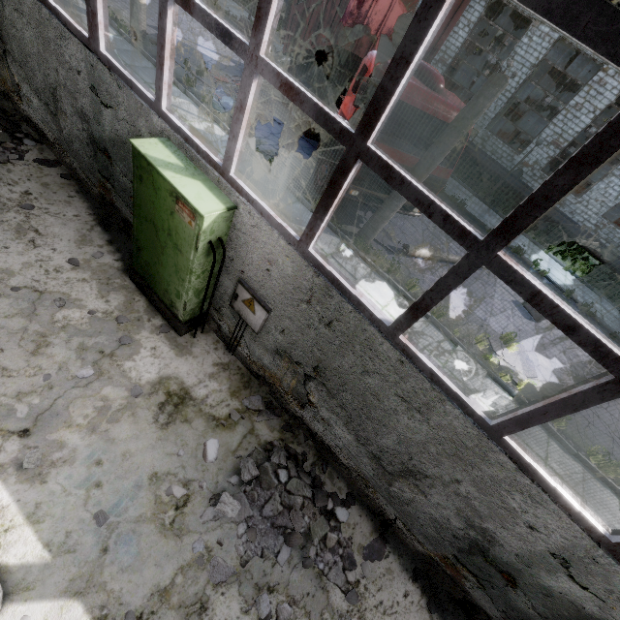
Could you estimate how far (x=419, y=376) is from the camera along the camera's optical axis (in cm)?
312

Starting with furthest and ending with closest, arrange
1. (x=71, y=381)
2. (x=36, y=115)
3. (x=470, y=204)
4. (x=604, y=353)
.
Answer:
(x=470, y=204), (x=36, y=115), (x=71, y=381), (x=604, y=353)

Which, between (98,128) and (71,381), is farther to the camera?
(98,128)

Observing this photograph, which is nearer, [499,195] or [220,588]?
[220,588]

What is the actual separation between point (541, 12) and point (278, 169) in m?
8.96

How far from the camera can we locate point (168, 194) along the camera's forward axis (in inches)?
142

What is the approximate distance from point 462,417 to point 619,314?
60.2ft

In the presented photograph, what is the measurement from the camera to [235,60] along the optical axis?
1404 centimetres

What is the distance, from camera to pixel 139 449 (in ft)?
13.0

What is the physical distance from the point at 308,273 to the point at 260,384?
8.26 ft

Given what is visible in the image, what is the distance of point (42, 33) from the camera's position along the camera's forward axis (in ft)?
15.1

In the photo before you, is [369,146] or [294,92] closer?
[369,146]

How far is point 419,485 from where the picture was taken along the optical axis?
3.83 m

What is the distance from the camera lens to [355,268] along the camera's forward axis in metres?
8.29

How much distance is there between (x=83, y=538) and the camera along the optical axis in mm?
3307

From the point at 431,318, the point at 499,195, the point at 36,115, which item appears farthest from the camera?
the point at 499,195

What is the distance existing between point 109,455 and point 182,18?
18.9 m

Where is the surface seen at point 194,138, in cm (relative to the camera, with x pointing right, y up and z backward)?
(-139, 206, -372)

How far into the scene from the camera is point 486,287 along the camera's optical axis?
10984 millimetres

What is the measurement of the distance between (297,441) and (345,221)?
6903 millimetres

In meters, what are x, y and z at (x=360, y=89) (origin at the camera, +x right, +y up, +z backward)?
(1.15, 5.00, -7.04)

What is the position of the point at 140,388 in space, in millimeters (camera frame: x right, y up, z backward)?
(-2379, -1111, -4363)

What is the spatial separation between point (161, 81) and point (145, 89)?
0.48 metres
